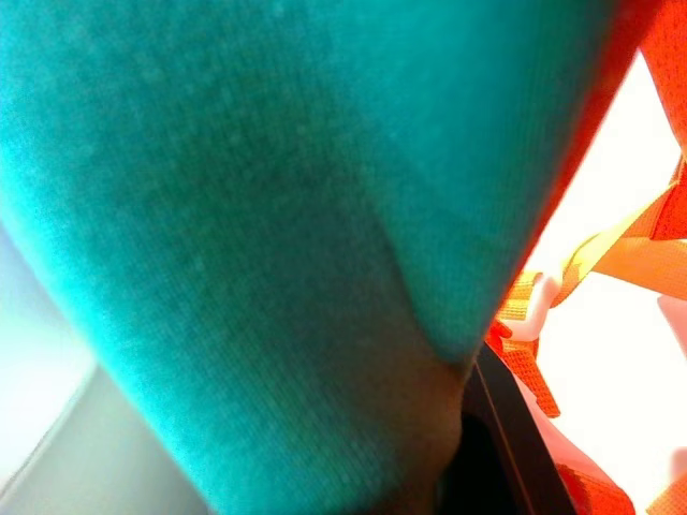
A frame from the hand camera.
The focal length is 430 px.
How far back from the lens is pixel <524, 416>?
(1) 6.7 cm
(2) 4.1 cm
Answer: (1)
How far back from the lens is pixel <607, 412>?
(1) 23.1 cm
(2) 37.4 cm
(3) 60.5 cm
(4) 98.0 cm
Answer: (1)
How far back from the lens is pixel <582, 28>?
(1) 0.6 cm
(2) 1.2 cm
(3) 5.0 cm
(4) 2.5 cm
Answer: (3)
